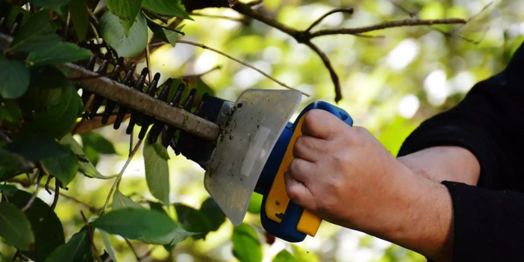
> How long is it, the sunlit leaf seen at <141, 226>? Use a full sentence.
The estimate for the length of the sunlit leaf seen at <141, 226> is 3.1 inches.
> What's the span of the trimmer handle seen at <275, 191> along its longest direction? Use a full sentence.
The estimate for the length of the trimmer handle seen at <275, 191> is 5.7 inches.
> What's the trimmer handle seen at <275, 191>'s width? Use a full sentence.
To grasp the trimmer handle seen at <275, 191>, the gripper must open about 3.1 inches.
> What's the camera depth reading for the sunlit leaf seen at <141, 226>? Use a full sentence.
The sunlit leaf seen at <141, 226> appears at a camera distance of 31.1 inches.
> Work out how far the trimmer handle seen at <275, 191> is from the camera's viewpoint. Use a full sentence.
The distance between the lens and the trimmer handle seen at <275, 191> is 40.8 inches.
